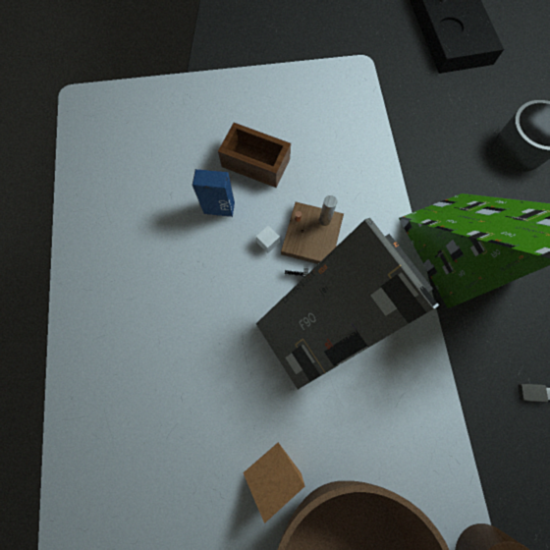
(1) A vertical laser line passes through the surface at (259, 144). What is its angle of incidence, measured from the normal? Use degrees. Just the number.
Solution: 89
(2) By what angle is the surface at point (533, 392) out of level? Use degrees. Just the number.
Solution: 0
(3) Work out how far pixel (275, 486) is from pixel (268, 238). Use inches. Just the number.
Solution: 9.8
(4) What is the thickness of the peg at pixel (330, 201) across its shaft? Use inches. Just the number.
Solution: 0.6
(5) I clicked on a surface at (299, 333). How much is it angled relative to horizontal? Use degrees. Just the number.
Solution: 53
